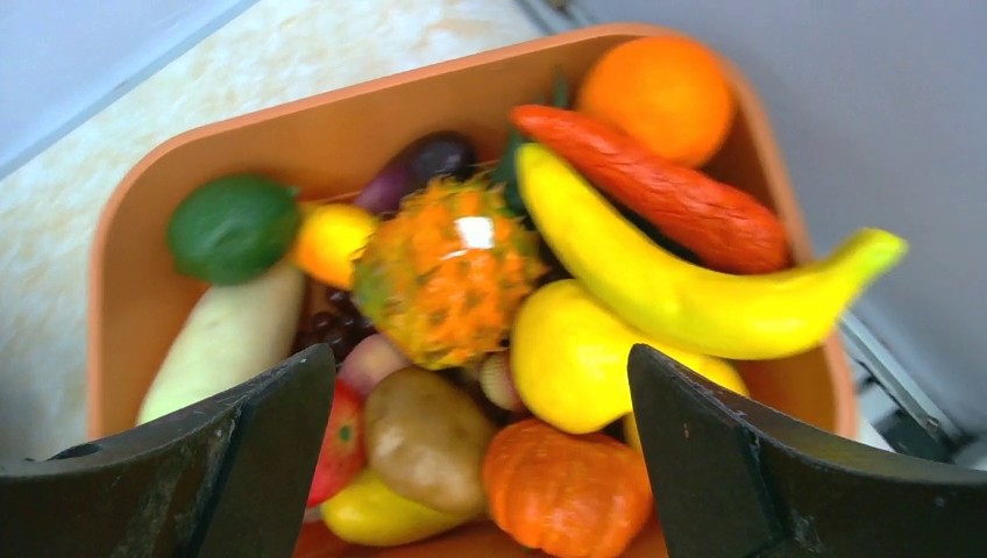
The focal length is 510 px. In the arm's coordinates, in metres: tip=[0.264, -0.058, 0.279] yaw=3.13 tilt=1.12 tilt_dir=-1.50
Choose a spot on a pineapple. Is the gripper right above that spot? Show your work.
Pineapple: pixel (447, 267)
Where the gripper would land: (518, 374)
Error right in the image ≈ -0.035 m
Error up in the image ≈ 0.053 m
Image right, in the arm's axes = (cos(yaw), sin(yaw)) = (cos(3.13), sin(3.13)) = (-1.000, 0.012)
Image up, in the arm's axes = (-sin(yaw), cos(yaw)) = (-0.012, -1.000)
Move = error right · image right + error up · image up = -0.035 · (-1.000, 0.012) + 0.053 · (-0.012, -1.000) = (0.034, -0.053) m
Target = tip + move = (0.264, -0.058) + (0.034, -0.053) = (0.298, -0.111) m
Distance to move = √(0.034² + (-0.053)²) = 0.063 m
Lined up (within 0.02 m)? 0.063 ≥ 0.02, so no
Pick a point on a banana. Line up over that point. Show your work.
Banana: pixel (728, 316)
Where the gripper would land: (518, 374)
Error right in the image ≈ 0.087 m
Error up in the image ≈ 0.019 m
Image right, in the arm's axes = (cos(yaw), sin(yaw)) = (cos(3.13), sin(3.13)) = (-1.000, 0.012)
Image up, in the arm's axes = (-sin(yaw), cos(yaw)) = (-0.012, -1.000)
Move = error right · image right + error up · image up = 0.087 · (-1.000, 0.012) + 0.019 · (-0.012, -1.000) = (-0.087, -0.018) m
Target = tip + move = (0.264, -0.058) + (-0.087, -0.018) = (0.177, -0.076) m
Distance to move = √((-0.087)² + (-0.018)²) = 0.089 m
Lined up before moving (within 0.02 m)? 0.089 ≥ 0.02, so no
